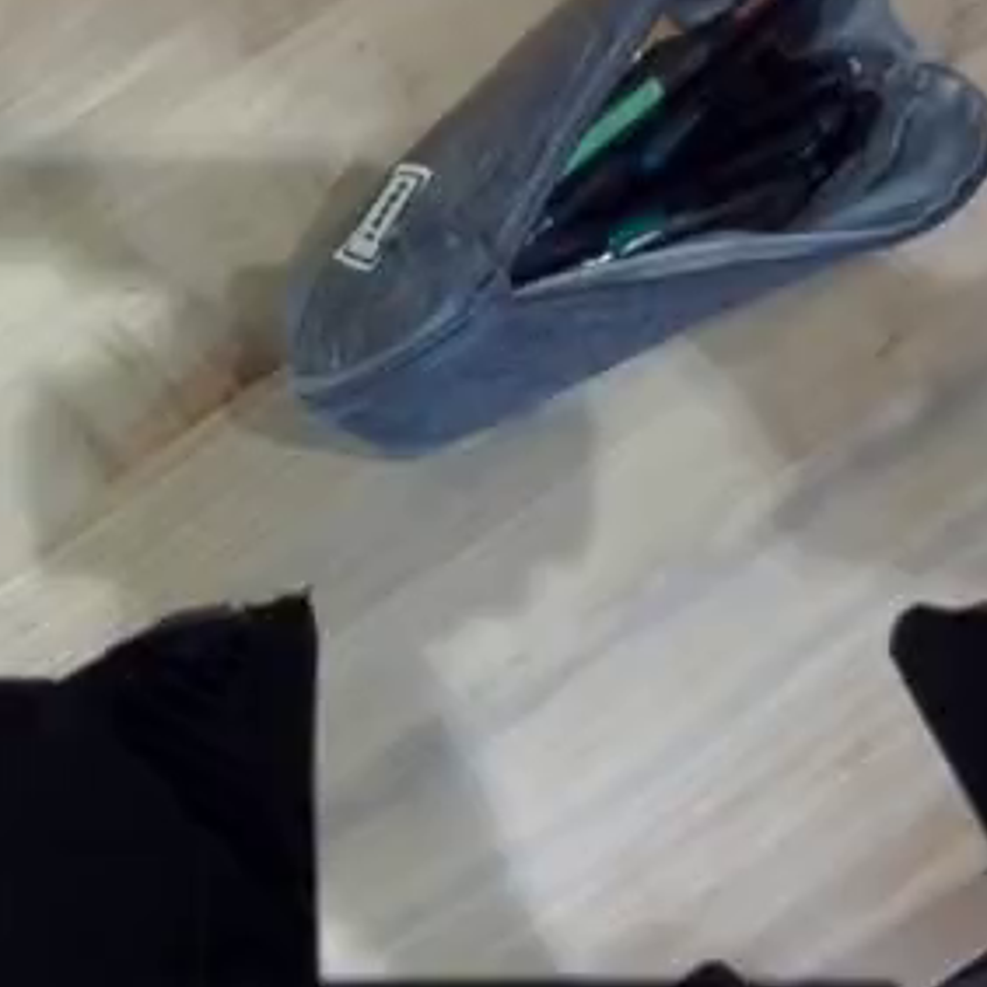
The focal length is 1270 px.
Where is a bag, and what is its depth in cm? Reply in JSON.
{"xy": [442, 344], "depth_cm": 37.0}
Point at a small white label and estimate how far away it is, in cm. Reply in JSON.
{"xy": [365, 246], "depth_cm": 40.1}
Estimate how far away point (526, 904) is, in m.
0.487
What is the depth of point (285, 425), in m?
0.447
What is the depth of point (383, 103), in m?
0.435
